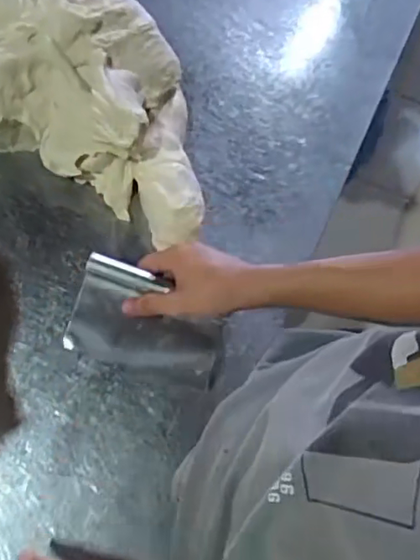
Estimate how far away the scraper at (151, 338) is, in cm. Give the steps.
Opposite edges: (75, 300), (219, 348)
True size ~ 15.2 cm
Apparent size = sqrt((219 - 75)**2 + (348 - 300)**2) = 152 px
Focal length ~ 540 px
Depth = focal length * true size / apparent size = 540 * 15.2 / 152 = 54.0 cm
